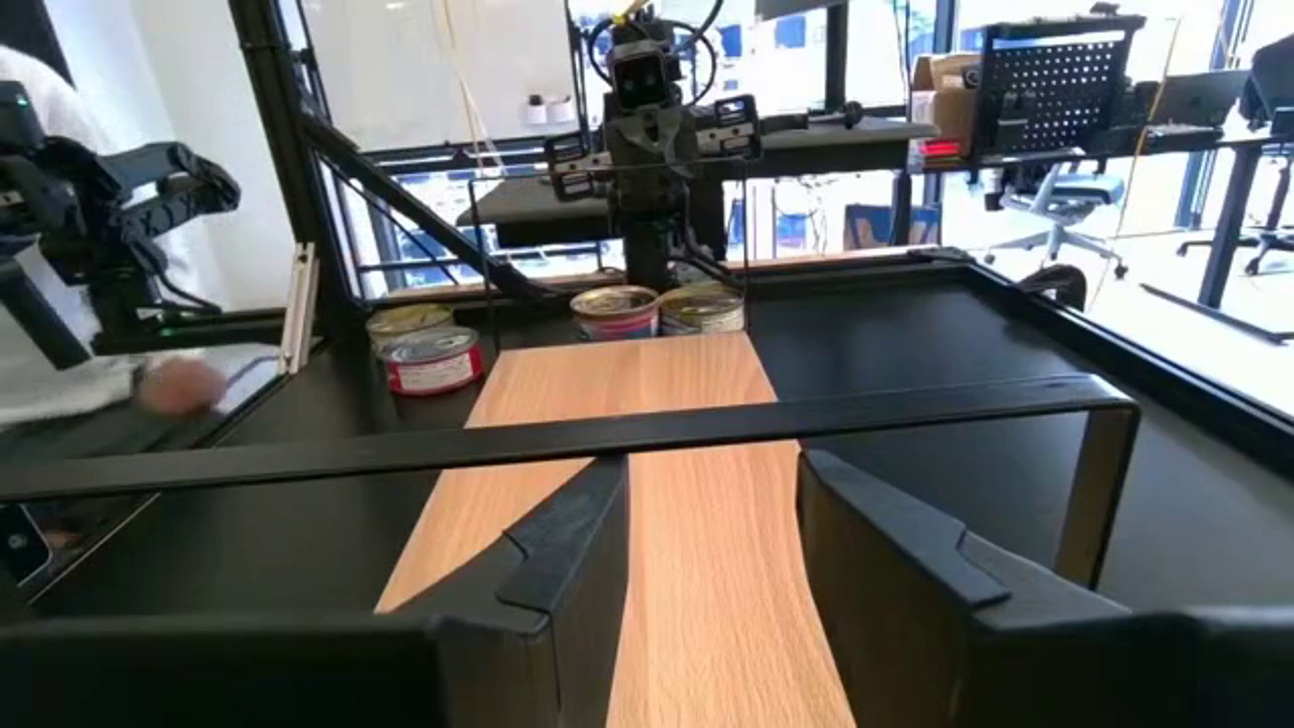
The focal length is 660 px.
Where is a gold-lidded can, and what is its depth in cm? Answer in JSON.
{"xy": [702, 306], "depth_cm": 63.8}
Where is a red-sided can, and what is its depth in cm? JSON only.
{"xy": [433, 356], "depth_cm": 55.7}
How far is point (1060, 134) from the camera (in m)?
2.412
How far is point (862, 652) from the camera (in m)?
0.080
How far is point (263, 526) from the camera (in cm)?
39.2
